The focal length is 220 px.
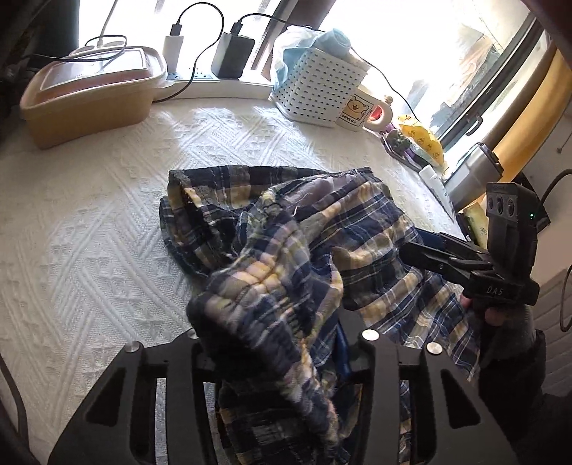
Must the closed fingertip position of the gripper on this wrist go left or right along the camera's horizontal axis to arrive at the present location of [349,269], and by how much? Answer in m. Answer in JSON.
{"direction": "right", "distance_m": 0.043}

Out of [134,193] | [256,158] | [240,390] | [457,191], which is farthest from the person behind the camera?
[457,191]

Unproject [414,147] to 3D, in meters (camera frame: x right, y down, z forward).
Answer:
(0.277, -0.188, 0.379)

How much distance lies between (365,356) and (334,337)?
1.8 centimetres

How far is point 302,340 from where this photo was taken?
0.074 meters

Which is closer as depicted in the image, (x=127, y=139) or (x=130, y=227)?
(x=130, y=227)

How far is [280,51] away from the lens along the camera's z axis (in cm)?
23.3

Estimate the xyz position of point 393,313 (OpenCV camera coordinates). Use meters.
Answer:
(0.081, 0.057, 0.142)

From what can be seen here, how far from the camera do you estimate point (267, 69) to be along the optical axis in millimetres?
306

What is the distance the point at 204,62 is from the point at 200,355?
0.346m

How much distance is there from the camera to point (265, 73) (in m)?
0.311

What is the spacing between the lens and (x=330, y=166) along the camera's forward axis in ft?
0.861

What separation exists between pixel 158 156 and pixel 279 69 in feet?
0.734

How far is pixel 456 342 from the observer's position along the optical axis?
15.5 centimetres

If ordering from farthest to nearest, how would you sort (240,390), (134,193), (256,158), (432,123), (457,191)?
(432,123), (457,191), (256,158), (134,193), (240,390)

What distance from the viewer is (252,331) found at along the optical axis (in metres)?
0.060

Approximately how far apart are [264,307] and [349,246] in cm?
9.2

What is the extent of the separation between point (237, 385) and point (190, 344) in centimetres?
2.4

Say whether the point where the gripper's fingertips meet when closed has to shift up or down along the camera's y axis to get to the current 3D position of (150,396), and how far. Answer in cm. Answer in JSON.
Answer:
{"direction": "down", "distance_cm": 2.5}

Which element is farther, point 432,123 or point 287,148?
point 432,123

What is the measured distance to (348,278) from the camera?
0.446 feet

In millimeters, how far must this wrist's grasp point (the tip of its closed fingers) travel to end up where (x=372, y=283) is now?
65

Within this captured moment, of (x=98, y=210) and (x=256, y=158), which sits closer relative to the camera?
(x=98, y=210)

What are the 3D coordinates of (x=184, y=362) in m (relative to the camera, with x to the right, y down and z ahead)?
(-0.035, 0.044, 0.062)

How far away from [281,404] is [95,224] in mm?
160

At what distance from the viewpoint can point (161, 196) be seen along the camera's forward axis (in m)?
0.150

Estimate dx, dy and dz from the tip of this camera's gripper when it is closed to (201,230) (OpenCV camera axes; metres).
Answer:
(-0.052, -0.038, 0.002)
